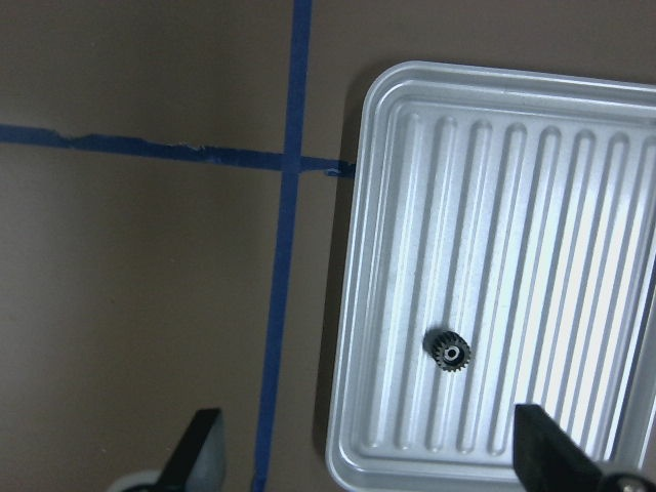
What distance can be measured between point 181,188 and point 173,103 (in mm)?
45

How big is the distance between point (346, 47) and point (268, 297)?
143mm

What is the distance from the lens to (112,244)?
0.871 feet

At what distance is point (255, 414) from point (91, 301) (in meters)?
0.116

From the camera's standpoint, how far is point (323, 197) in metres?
0.263

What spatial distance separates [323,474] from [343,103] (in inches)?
8.78

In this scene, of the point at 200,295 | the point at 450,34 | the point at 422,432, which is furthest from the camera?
the point at 422,432

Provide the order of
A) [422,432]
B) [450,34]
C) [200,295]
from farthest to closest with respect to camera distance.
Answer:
[422,432]
[200,295]
[450,34]

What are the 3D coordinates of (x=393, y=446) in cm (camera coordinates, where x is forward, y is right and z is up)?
(29.5, 3.9, -12.4)

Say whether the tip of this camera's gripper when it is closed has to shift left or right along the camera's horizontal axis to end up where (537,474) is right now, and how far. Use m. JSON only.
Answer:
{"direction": "right", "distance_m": 0.045}

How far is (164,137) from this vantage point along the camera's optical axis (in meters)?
0.256

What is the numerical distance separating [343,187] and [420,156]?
0.148 feet

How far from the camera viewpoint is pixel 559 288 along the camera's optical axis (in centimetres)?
28.2

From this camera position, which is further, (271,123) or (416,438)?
(416,438)

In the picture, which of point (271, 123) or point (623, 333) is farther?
point (623, 333)

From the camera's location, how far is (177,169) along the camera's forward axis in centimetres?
25.9

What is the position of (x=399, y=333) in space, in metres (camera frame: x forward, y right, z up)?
(0.280, 0.041, -0.051)

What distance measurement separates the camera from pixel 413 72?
24.8 cm

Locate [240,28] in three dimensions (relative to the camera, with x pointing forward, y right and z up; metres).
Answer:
(0.246, -0.046, 0.113)

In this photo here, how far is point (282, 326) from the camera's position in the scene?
277mm

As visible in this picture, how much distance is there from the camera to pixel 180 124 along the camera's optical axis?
25.5 cm

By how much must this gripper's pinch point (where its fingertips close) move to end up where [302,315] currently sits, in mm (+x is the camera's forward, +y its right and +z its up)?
(115, -28, 18)

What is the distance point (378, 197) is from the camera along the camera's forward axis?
263 millimetres

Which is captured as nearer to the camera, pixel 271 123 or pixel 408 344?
pixel 271 123

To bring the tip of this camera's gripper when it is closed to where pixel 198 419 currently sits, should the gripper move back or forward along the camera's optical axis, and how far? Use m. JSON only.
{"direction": "back", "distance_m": 0.022}

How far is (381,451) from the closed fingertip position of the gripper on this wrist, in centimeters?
15.3

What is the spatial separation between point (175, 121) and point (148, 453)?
199 mm
